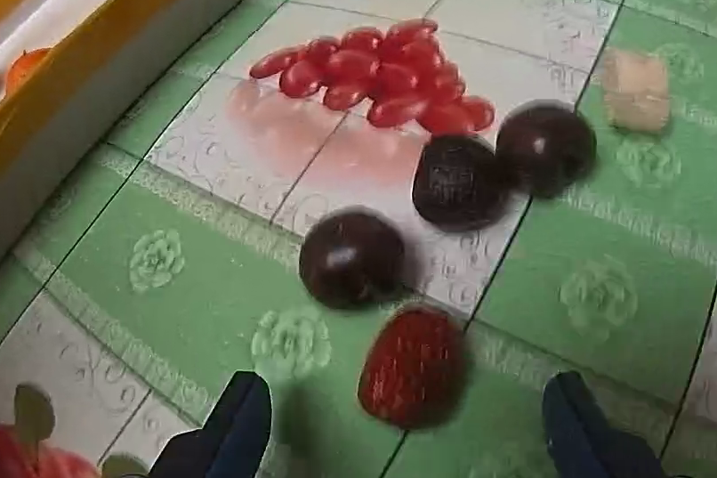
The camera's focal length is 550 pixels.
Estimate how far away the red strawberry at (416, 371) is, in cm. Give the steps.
Real size ≈ 2.9 cm
Opposite edges: (392, 426), (444, 309)
Apparent size = √((444 - 392)² + (426 - 309)²) = 128 px
Depth = focal length × real size / apparent size = 550 × 2.9 / 128 = 12.5 cm
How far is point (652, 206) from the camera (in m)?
0.14
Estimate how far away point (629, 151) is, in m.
0.15
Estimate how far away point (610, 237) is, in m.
0.14
